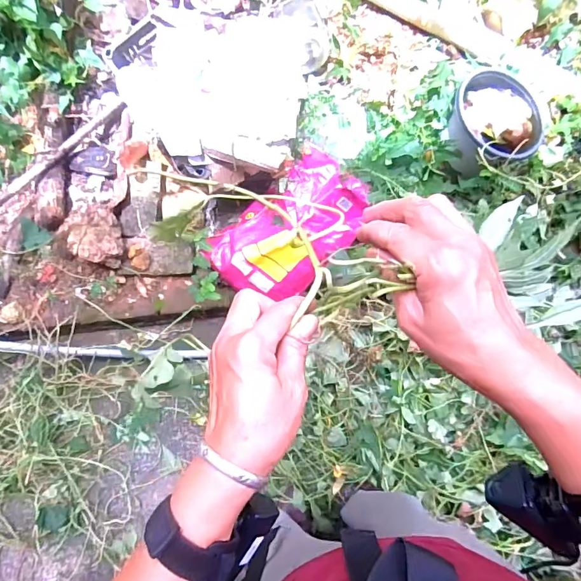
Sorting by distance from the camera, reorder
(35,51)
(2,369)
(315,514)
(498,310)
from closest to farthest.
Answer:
(498,310)
(315,514)
(35,51)
(2,369)

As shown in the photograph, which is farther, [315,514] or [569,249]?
[569,249]

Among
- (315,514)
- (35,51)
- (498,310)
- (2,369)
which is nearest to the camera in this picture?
(498,310)

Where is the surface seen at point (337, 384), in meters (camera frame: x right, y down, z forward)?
(0.136, 0.276, 1.246)

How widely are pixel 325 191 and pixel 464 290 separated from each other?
948 millimetres

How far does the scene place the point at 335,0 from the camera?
1254 mm

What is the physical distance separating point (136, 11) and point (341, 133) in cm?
79.4

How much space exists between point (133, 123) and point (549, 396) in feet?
4.446

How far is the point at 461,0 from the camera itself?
1.315 m

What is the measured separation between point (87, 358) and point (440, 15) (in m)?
1.496

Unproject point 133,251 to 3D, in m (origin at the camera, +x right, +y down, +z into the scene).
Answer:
(-0.464, -0.116, 1.264)

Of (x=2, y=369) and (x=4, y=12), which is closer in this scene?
(x=4, y=12)

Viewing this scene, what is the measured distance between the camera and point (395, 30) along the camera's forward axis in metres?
1.303

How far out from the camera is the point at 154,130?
1319 mm

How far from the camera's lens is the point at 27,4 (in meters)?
1.104

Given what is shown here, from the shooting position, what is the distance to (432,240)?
272 mm

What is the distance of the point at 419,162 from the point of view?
111.9 cm

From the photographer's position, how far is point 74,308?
1283 millimetres

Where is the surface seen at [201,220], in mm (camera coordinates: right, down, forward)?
(-268, -210, 1279)

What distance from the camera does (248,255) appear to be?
46.92 inches

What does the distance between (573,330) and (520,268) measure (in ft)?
0.722

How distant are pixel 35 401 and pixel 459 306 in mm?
1293

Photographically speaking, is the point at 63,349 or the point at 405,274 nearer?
the point at 405,274
